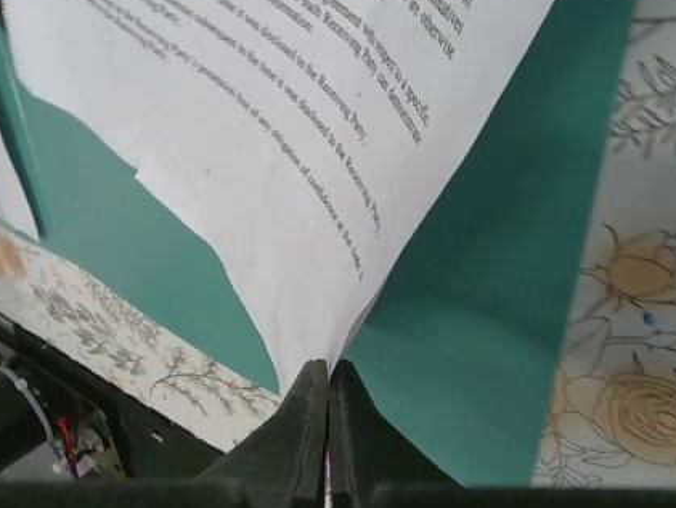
Q1. Between the spot at pixel x=312, y=126 and the spot at pixel x=395, y=423, which is nearer the lens? Format: JSON
A1. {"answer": "spot at pixel x=312, y=126"}

Q2. closest to cam between the spot at pixel x=65, y=216 and the spot at pixel x=639, y=484? Format: JSON
A2. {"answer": "spot at pixel x=639, y=484"}

Q3. Is the spot at pixel x=472, y=479 more distant from the camera than 11 cm? Format: JSON
A3. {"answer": true}

Q4. Camera distance of the spot at pixel x=101, y=206, in cm? Round it. Format: JSON
A4. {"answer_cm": 28}

Q5. What's the camera's distance to the spot at pixel x=506, y=237, in cm? Round it. Format: JSON
A5. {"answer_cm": 15}

Q6. Find the distance between the spot at pixel x=101, y=206 and the spot at pixel x=65, y=216. Give it in cm. Round it. Format: JSON
A6. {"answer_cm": 4}

